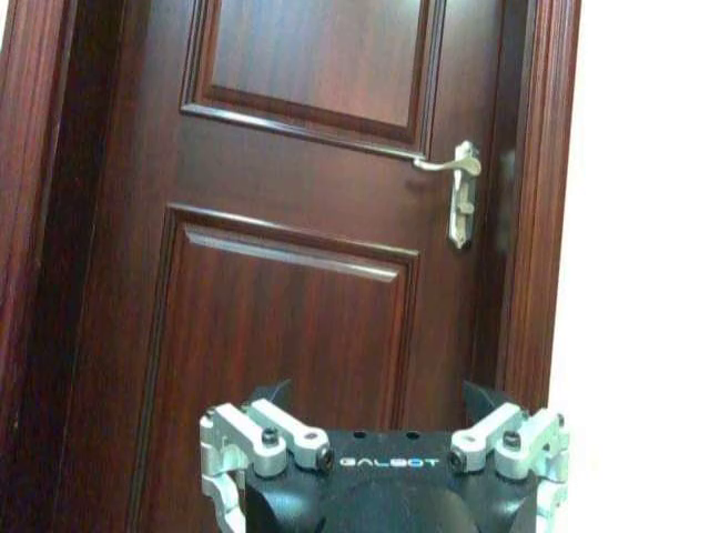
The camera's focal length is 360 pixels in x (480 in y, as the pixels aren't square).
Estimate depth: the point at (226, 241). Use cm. The point at (226, 241) sits about 62.1 cm away.
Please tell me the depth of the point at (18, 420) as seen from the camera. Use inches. That's 19.6 in.
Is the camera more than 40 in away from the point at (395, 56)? No.
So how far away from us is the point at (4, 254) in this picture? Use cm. Somewhere near 49.2 cm.
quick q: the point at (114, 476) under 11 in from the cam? No.
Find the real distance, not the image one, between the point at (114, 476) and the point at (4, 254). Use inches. Straight line: 11.8 in.
